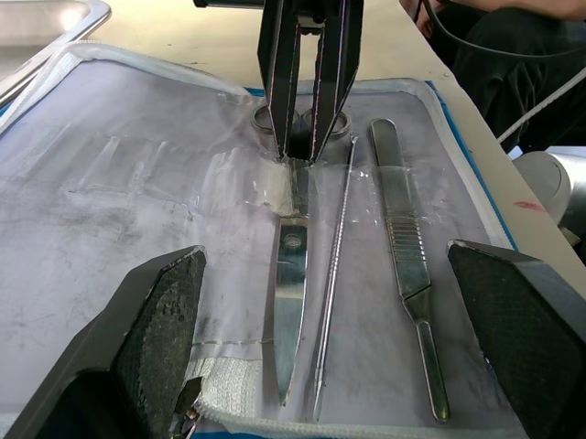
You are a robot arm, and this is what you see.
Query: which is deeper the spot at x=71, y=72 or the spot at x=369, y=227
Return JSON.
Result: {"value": "spot at x=71, y=72"}
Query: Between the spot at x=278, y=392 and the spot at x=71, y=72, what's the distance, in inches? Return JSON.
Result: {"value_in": 6.8}
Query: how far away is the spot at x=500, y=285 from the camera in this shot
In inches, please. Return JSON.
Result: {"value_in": 3.0}
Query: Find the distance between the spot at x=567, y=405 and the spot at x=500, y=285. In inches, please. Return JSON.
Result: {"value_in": 0.9}
